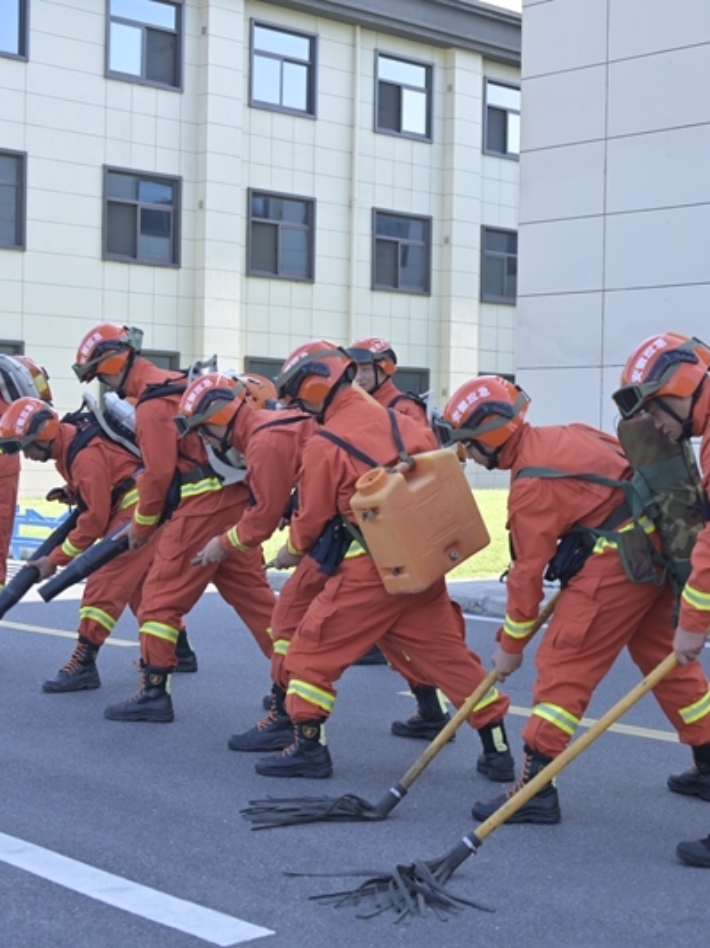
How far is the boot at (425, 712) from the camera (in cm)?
602.0
